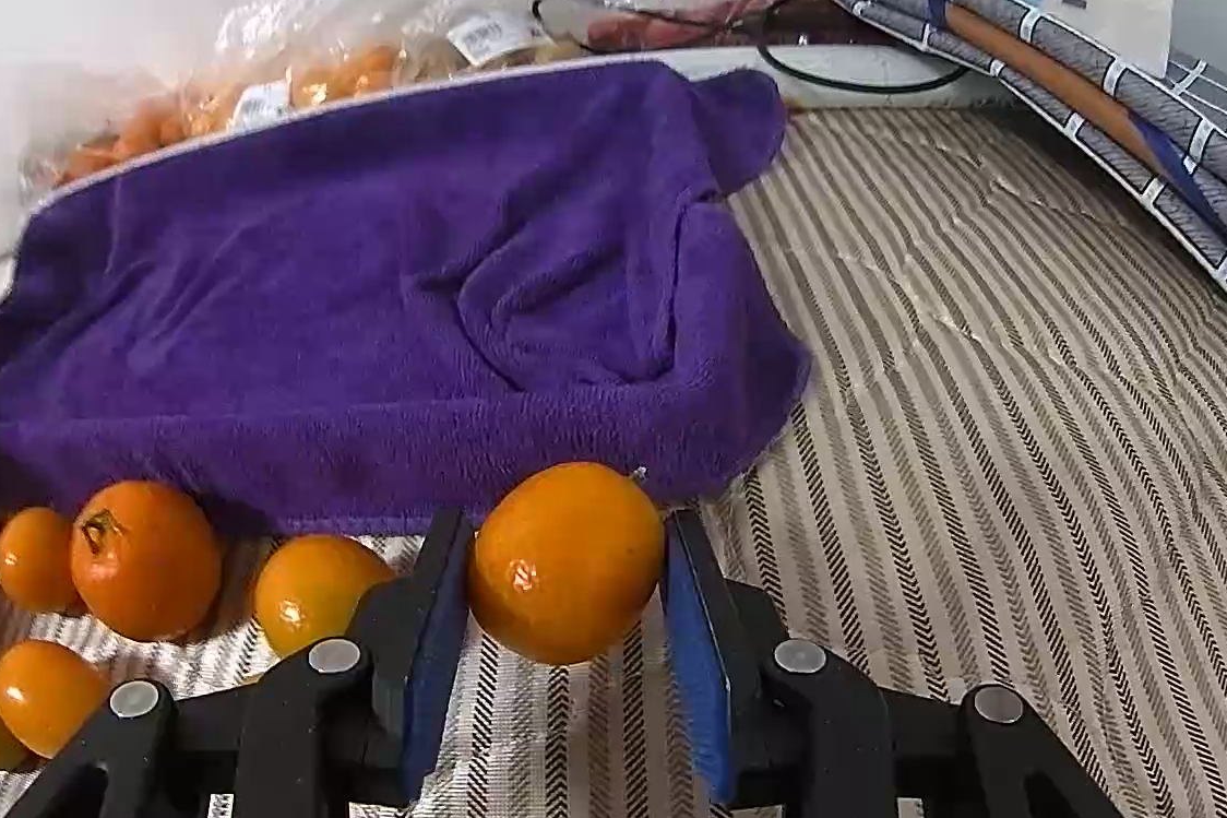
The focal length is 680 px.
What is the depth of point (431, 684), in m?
0.078
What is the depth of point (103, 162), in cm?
37.8
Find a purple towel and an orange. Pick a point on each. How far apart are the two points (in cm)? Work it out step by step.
Purple towel: pixel (362, 317), depth ≈ 22.6 cm
Orange: pixel (568, 558), depth ≈ 10.3 cm
Difference in the image plane ≈ 8.4 cm
Depth difference = 22.6 - 10.3 = 12.3 cm
Total distance = √(difference in the image plane² + depth difference²) = √(8.4² + 12.3²) = 14.9 cm
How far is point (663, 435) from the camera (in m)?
0.139
